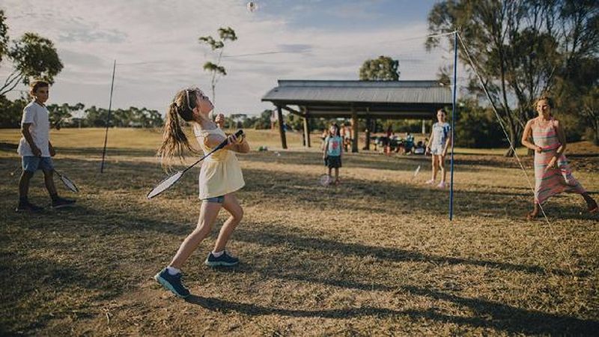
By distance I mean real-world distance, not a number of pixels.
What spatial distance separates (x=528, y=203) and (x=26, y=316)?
859 centimetres

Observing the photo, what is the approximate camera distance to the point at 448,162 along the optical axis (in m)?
18.6

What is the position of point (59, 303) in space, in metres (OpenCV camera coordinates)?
(-2.05, 1.15, 3.15)

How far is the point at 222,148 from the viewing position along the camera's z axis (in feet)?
11.2

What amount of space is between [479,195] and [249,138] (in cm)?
2935

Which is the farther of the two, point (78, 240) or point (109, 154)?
point (109, 154)

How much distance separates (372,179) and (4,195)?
915 centimetres

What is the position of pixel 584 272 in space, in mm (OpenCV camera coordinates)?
(3041, 1115, 3932)

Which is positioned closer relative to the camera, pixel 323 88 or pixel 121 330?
pixel 121 330

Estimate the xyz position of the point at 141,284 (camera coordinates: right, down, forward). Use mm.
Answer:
(-1549, 1139, 3604)

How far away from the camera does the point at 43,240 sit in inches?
188

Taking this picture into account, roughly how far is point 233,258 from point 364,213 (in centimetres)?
333

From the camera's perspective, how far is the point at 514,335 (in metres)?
2.73

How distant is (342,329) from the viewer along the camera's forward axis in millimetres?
2812

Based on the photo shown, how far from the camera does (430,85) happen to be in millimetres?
23094

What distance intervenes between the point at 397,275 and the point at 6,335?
11.1 ft

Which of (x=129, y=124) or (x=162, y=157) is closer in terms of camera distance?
(x=162, y=157)

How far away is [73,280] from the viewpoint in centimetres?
364

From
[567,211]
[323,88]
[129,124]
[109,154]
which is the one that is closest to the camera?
[567,211]

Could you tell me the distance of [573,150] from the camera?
85.4 feet

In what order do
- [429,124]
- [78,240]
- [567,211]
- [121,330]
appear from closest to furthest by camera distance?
[121,330] → [78,240] → [567,211] → [429,124]

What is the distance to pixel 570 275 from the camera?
12.7 ft

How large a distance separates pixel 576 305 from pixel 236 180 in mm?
3226
